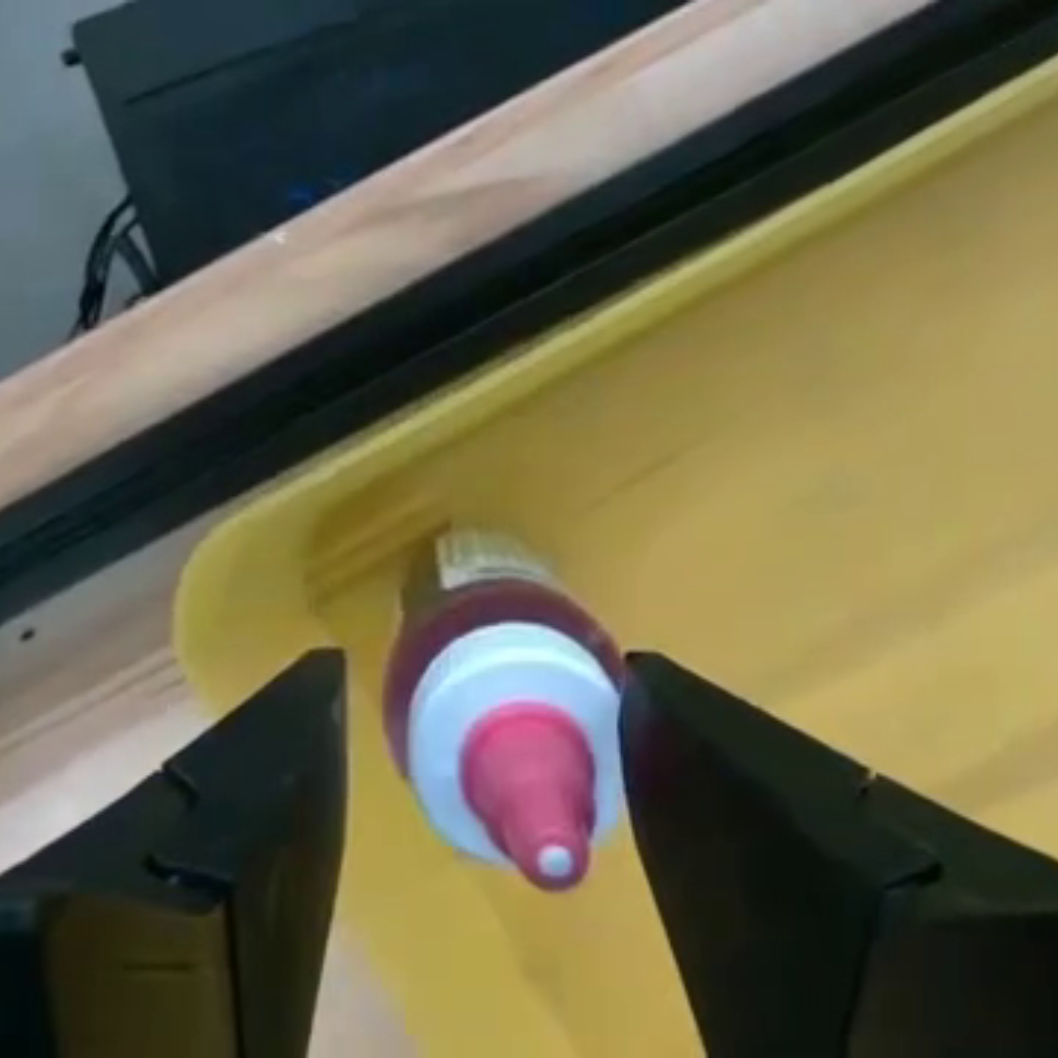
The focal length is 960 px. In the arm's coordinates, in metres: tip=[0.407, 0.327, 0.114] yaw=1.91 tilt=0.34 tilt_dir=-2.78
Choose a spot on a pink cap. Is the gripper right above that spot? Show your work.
Pink cap: at (530, 780)
Going straight down, the gripper lands at: (501, 703)
Offset right in the image ≈ 0.002 m
Offset up in the image ≈ -0.005 m
Image right, in the arm's axes = (cos(yaw), sin(yaw)) = (cos(1.91), sin(1.91)) = (-0.333, 0.943)
Image up, in the arm's axes = (-sin(yaw), cos(yaw)) = (-0.943, -0.333)
Move = offset right × image right + offset up × image up = 0.002 × (-0.333, 0.943) + (-0.005) × (-0.943, -0.333) = (0.004, 0.004) m
Target = tip + move = (0.407, 0.327) + (0.004, 0.004) = (0.411, 0.331) m
Distance to move = √(0.004² + 0.004²) = 0.006 m
Lined up (within 0.02 m)? 0.006 < 0.02, so yes
